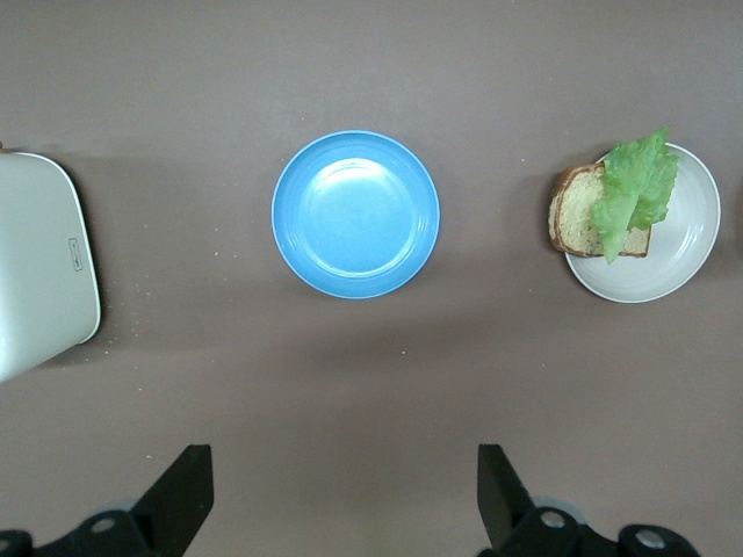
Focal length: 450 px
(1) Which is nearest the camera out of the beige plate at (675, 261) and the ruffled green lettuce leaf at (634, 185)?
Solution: The closer one is the ruffled green lettuce leaf.
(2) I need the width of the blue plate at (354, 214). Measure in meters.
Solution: roughly 0.200 m
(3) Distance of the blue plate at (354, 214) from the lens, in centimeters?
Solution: Close to 54.9 cm.
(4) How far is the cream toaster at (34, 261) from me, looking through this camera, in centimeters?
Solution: 44.6 cm.
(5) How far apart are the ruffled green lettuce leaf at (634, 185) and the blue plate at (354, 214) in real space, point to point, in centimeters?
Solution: approx 31.8 cm
